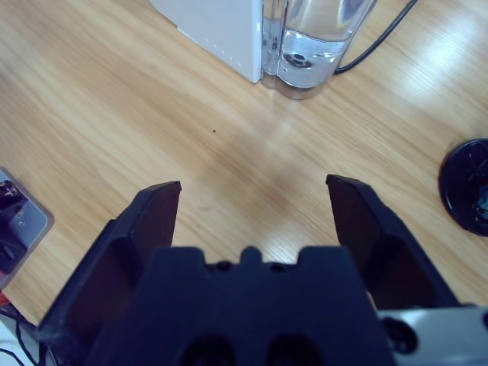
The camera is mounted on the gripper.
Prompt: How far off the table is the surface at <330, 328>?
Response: Its height is 21.0 centimeters.

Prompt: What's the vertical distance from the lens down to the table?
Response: The camera is at 25.5 centimeters.

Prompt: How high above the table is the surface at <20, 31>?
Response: Its height is 0.0 centimeters.

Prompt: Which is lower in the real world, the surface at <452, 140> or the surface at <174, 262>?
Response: It's the surface at <452, 140>.

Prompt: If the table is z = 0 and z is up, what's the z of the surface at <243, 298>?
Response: It's 20.5 centimeters up.

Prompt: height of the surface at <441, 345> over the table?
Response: It's 20.8 centimeters up.

